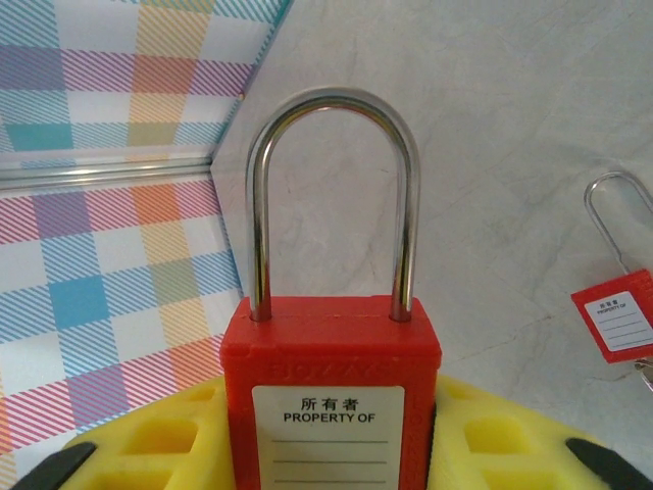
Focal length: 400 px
[request] point 340,275 further than 70 cm from cam
[reply] no
[request] I'm trying to tell which is farther from the camera, point 582,398 or point 129,328.
[reply] point 129,328
[request] What depth does the camera see point 522,91 at?
[reply] 27.4 cm
[request] Straight-line distance, point 340,275 to point 590,235?
[reply] 30.0 cm
[request] How far does the camera sit from point 590,235?
[reply] 25.4 cm
[request] What's the distance from my viewpoint to point 454,366?
[reply] 37.4 cm
[request] What is the direct line distance between point 522,91 and point 454,366?
[reply] 24.2 cm
[request] How far into the scene is point 496,248, counting from the camera?
[reply] 31.4 cm
